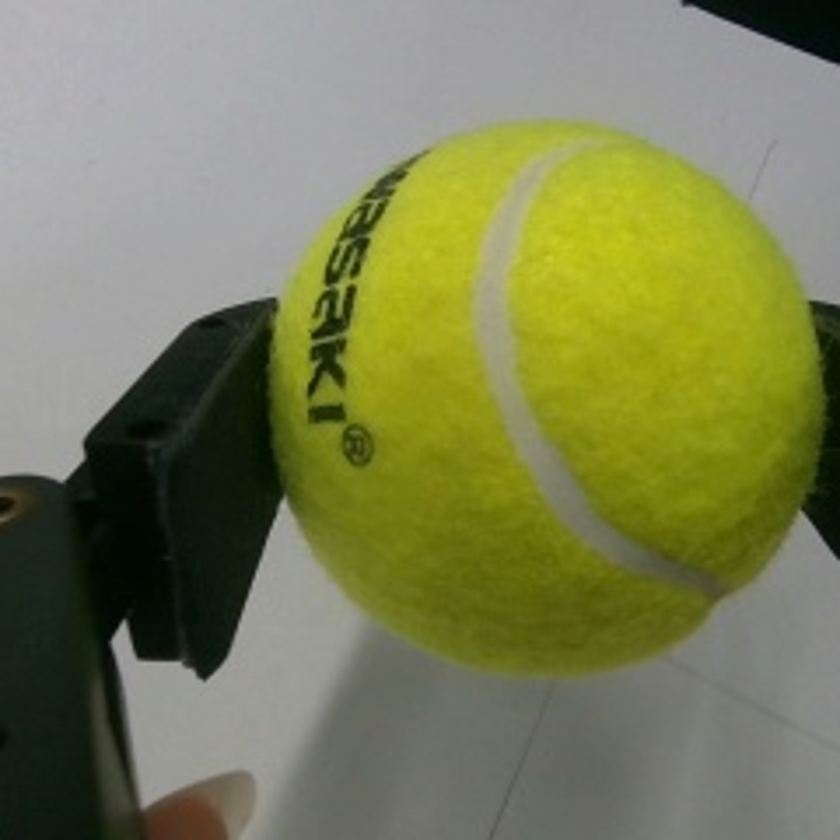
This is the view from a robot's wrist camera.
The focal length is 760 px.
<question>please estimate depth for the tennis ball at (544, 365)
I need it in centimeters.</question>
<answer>7 centimeters</answer>
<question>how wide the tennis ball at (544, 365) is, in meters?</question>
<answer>0.06 meters</answer>
